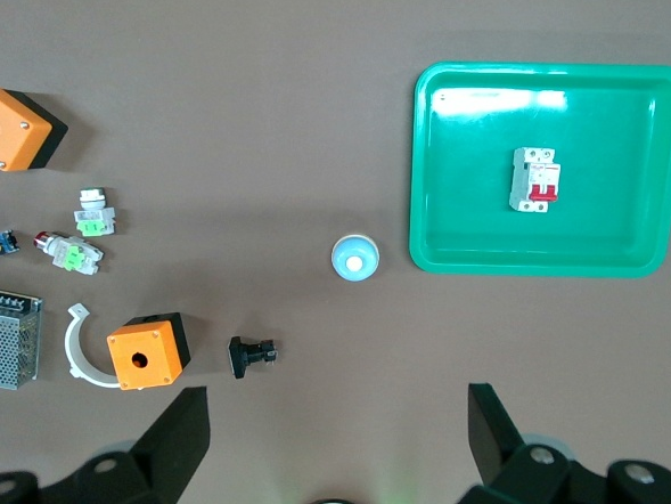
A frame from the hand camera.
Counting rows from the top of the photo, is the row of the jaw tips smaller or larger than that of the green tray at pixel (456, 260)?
The row number is larger for the jaw tips.
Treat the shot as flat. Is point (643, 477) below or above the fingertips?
In the shot, point (643, 477) is below the fingertips.
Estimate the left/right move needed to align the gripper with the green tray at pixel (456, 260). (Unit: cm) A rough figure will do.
My estimate is 13 cm right.
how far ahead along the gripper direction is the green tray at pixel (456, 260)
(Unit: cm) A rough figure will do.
41 cm.
